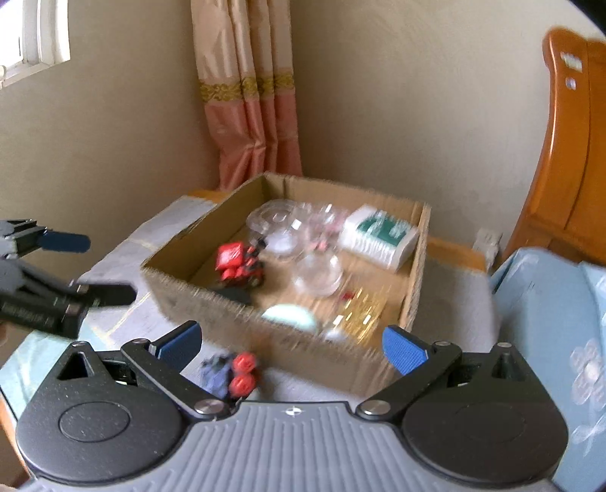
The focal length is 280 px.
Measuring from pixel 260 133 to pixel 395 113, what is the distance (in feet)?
1.37

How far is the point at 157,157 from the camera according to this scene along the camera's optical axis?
24.83 inches

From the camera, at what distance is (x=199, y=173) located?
2.543 feet

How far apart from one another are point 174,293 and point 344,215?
0.24 metres

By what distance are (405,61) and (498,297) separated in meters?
0.69

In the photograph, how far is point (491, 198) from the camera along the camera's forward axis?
2.305ft

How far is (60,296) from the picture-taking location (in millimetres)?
118

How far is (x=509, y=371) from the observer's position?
67 millimetres

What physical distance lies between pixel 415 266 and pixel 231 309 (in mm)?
186

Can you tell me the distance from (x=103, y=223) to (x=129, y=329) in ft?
1.37

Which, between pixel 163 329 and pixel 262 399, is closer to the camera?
pixel 262 399

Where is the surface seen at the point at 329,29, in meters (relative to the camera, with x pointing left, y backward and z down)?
(-0.114, -0.649, -0.709)

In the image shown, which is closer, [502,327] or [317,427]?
[317,427]

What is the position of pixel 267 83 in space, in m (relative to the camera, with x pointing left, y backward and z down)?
(0.063, -0.606, -0.442)

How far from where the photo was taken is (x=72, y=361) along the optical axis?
0.07 metres

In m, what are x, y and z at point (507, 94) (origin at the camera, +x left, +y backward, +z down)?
(-0.583, -0.496, -0.451)

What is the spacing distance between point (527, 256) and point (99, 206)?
102.2 cm

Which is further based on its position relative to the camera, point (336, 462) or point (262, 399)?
point (262, 399)

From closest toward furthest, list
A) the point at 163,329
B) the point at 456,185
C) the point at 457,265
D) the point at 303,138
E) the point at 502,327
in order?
the point at 163,329 → the point at 457,265 → the point at 502,327 → the point at 456,185 → the point at 303,138

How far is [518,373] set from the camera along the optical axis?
0.202 ft

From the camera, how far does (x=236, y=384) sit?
21.4 cm

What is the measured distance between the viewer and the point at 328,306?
291 millimetres

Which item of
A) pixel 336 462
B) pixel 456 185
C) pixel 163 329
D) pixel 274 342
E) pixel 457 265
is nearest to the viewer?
pixel 336 462
